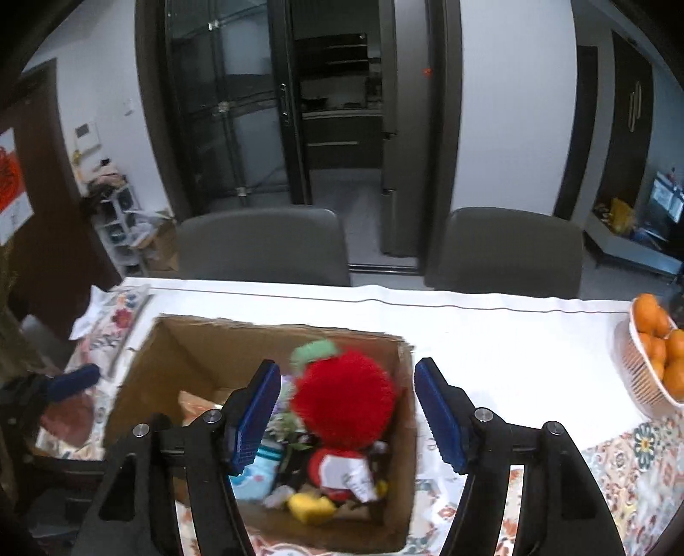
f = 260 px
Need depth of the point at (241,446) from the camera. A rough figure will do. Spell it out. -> seven centimetres
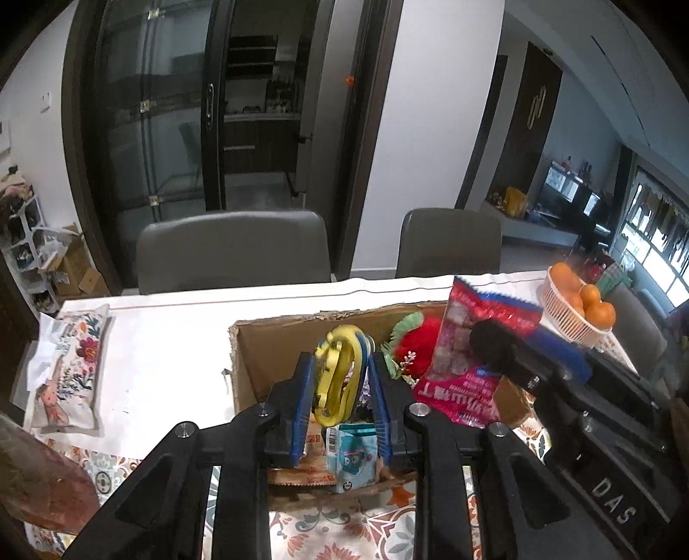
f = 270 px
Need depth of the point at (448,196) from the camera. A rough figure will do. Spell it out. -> one hundred thirty-nine centimetres
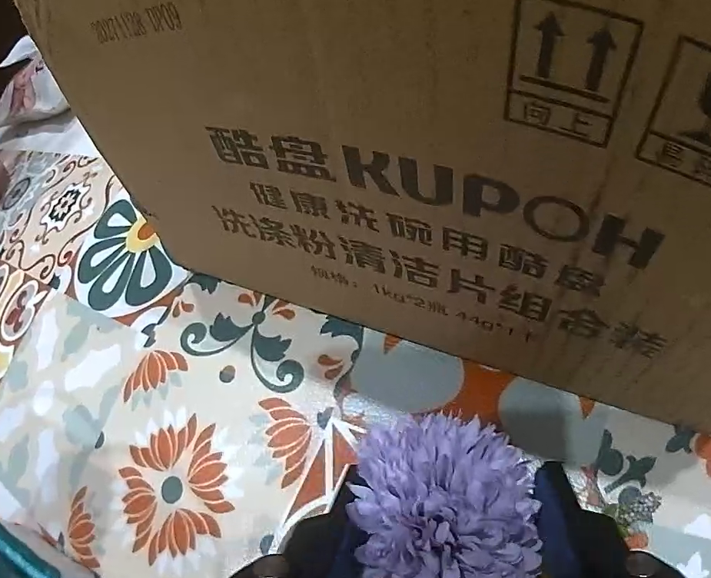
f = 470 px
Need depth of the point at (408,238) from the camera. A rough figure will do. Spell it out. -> eleven centimetres
